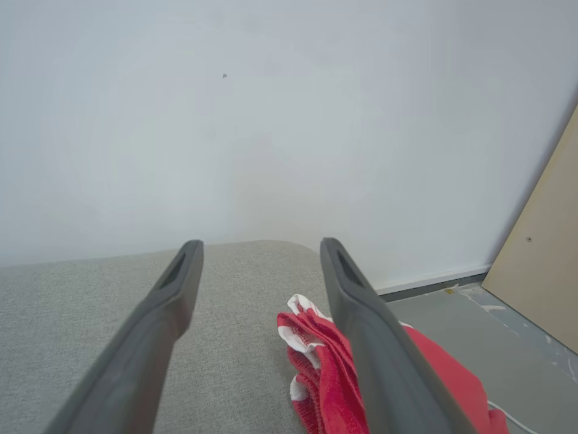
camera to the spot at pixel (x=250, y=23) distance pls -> Approximately 17.1 inches
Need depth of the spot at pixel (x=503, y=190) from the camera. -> Approximately 32.3 inches
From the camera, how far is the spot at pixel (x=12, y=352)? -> Approximately 7.5 inches
